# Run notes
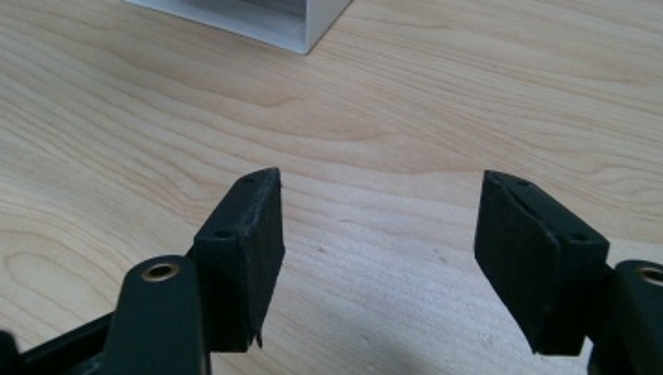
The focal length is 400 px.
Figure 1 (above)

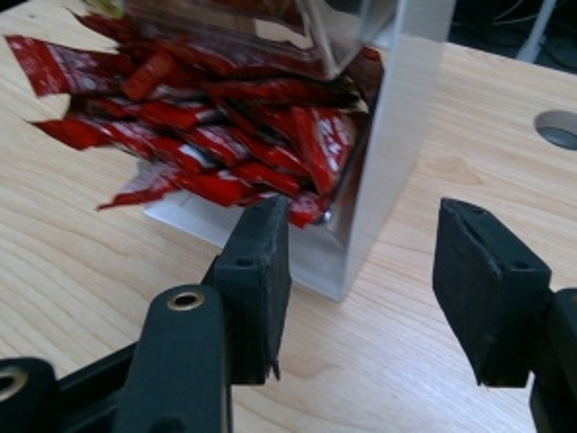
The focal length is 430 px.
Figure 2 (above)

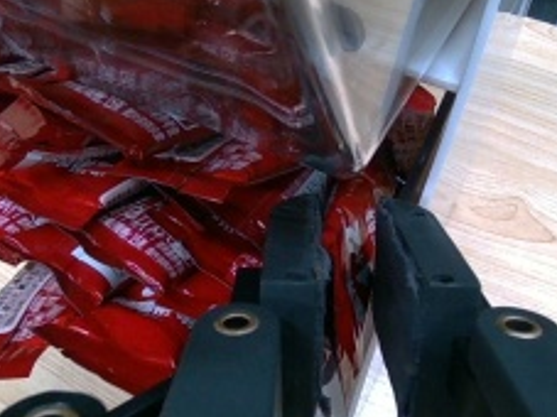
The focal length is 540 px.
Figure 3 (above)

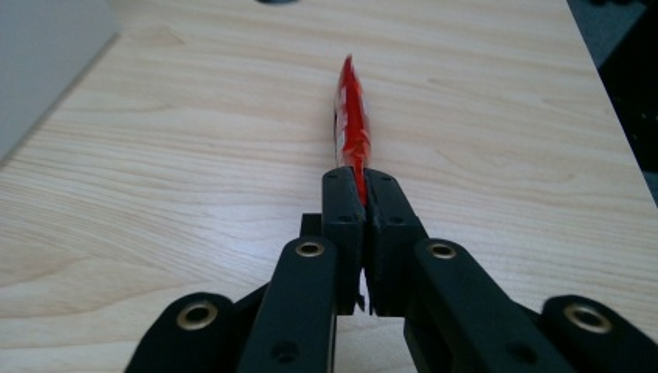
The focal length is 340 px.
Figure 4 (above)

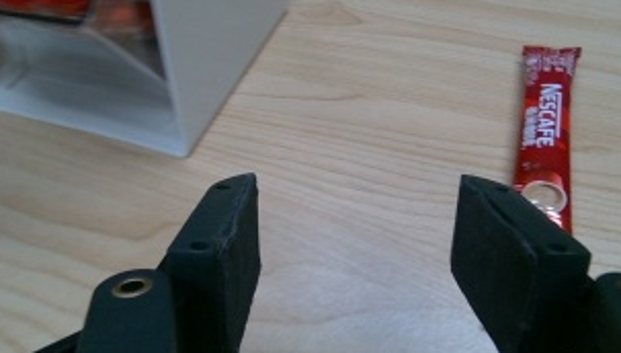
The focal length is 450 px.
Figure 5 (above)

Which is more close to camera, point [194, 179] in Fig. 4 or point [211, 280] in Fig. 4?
point [211, 280] in Fig. 4

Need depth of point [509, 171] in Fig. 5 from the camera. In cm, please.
19 cm

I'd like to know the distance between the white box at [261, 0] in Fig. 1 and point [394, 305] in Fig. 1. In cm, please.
21 cm

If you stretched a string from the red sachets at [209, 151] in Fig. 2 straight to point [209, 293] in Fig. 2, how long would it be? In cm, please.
10 cm

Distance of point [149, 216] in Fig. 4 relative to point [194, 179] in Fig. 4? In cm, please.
3 cm

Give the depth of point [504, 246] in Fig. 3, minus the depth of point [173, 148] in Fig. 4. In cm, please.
5 cm

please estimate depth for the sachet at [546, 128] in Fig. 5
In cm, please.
19 cm

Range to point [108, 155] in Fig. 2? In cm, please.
31 cm

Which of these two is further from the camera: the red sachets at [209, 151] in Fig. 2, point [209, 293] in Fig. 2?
the red sachets at [209, 151] in Fig. 2

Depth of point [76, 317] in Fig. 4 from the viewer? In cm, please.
13 cm

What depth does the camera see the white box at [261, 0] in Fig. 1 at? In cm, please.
26 cm

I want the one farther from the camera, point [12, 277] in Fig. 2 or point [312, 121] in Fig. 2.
point [12, 277] in Fig. 2

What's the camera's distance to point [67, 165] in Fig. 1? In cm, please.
19 cm

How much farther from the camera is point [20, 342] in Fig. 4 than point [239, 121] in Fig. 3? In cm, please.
4 cm

